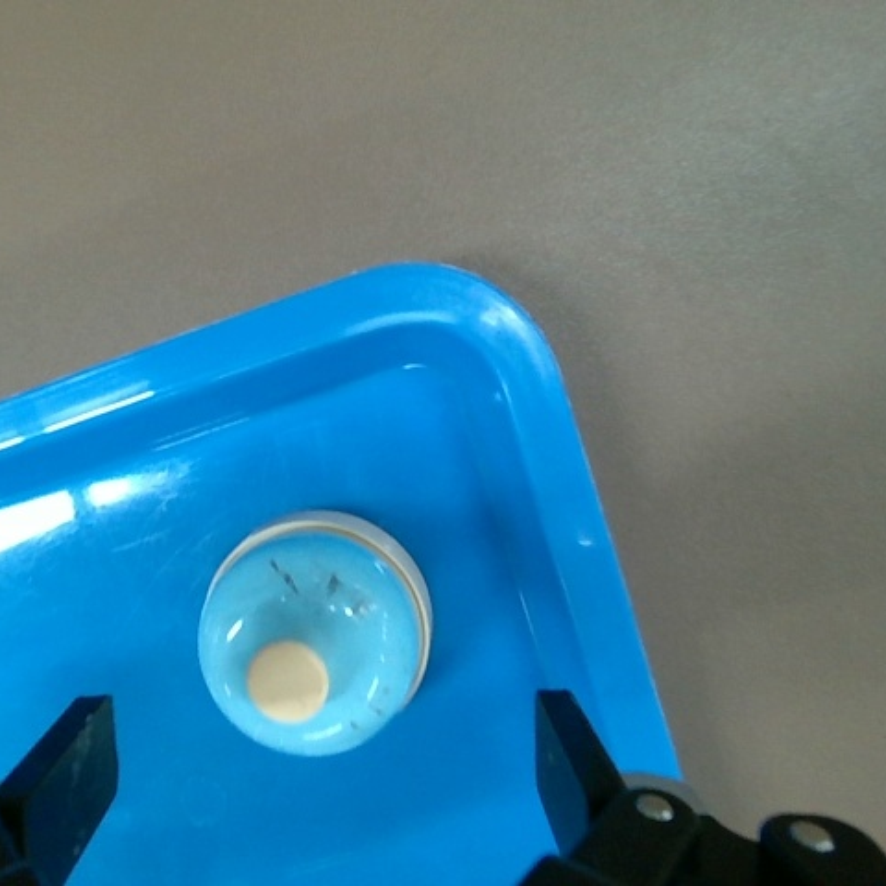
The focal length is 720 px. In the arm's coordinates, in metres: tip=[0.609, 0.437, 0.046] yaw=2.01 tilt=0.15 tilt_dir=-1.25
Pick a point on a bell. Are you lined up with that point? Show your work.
Bell: at (314, 632)
Spot straight below the gripper: (330, 691)
Gap right in the image ≈ -0.004 m
Gap up in the image ≈ 0.014 m
Image right, in the arm's axes = (cos(yaw), sin(yaw)) = (cos(2.01), sin(2.01)) = (-0.425, 0.905)
Image up, in the arm's axes = (-sin(yaw), cos(yaw)) = (-0.905, -0.425)
Move = gap right × image right + gap up × image up = -0.004 × (-0.425, 0.905) + 0.014 × (-0.905, -0.425) = (-0.011, -0.010) m
New position = tip + move = (0.609, 0.437) + (-0.011, -0.010) = (0.598, 0.427) m
Distance to move = √((-0.011)² + (-0.010)²) = 0.015 m
Lined up (within 0.02 m)? 0.015 < 0.02, so yes
